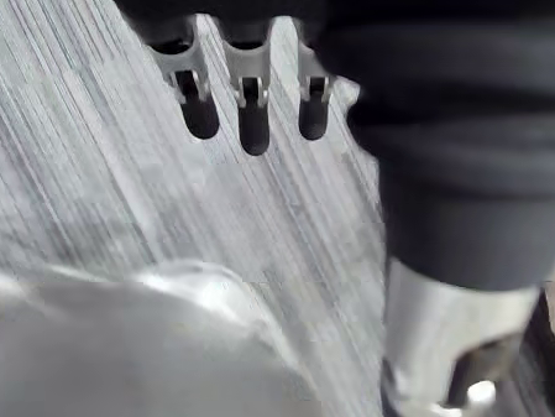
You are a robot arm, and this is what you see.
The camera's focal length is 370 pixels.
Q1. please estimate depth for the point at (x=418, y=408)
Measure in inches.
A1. around 3.4 inches

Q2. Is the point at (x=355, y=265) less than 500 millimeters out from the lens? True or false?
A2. false

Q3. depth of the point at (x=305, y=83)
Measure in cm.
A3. around 15.1 centimeters

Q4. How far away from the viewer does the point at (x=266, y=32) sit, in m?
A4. around 0.108 meters

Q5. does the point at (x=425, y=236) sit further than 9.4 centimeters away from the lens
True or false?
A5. false

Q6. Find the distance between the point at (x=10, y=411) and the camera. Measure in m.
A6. around 0.184 meters

